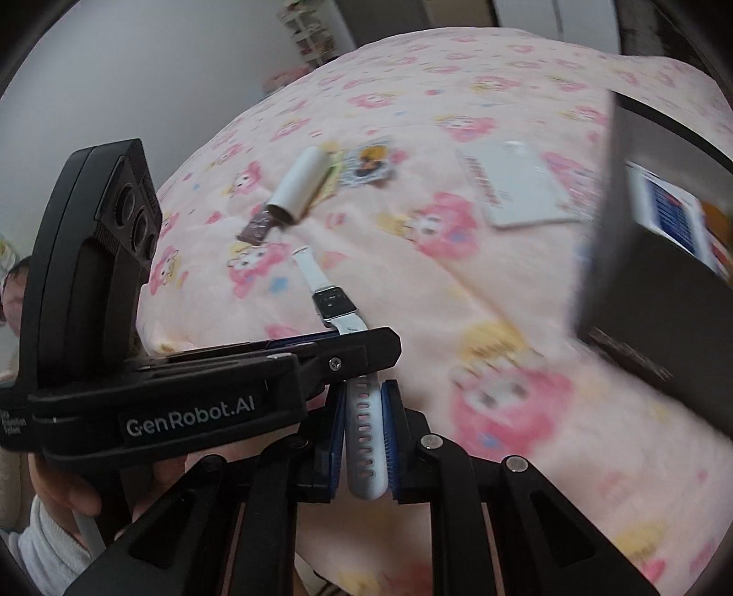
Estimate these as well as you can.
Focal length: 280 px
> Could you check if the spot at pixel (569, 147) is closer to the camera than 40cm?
yes
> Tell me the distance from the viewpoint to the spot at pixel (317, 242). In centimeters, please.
26.6cm
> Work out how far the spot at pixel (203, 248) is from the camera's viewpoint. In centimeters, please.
33.2cm
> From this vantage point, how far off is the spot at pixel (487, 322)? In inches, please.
6.9in
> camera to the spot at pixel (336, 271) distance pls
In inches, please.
9.3in
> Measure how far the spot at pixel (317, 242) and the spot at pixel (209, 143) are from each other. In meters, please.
0.738m
